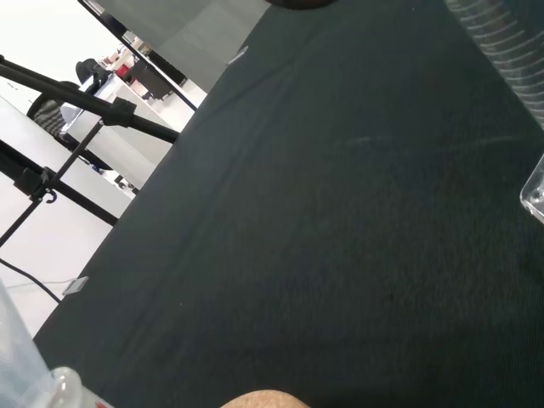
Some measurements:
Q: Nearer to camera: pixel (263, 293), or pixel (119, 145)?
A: pixel (263, 293)
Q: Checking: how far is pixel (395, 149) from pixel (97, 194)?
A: about 2.639 metres
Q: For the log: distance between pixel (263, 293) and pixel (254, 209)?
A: about 0.094 metres
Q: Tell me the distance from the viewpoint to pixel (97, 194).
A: about 2.720 metres
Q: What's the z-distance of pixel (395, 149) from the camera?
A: about 0.272 metres
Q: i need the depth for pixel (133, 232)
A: about 0.544 metres
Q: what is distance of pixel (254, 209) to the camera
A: about 0.354 metres
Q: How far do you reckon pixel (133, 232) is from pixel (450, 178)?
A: about 0.394 metres
